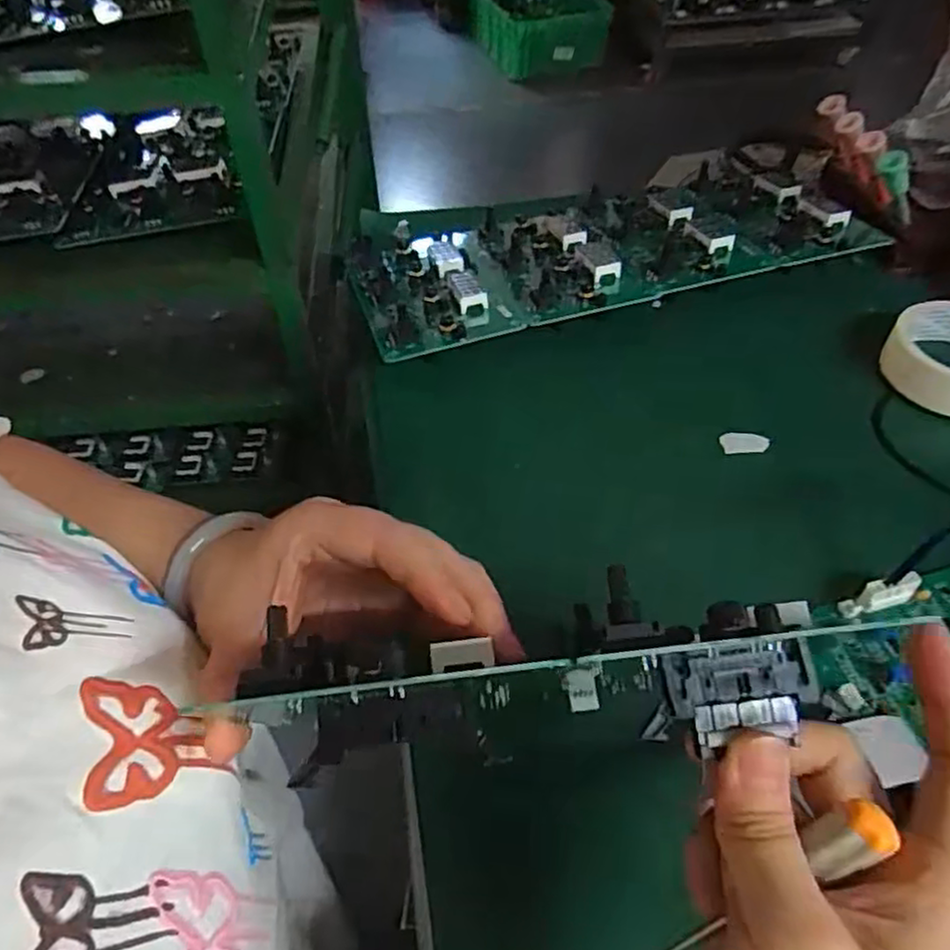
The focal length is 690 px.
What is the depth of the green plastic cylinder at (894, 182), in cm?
52.2
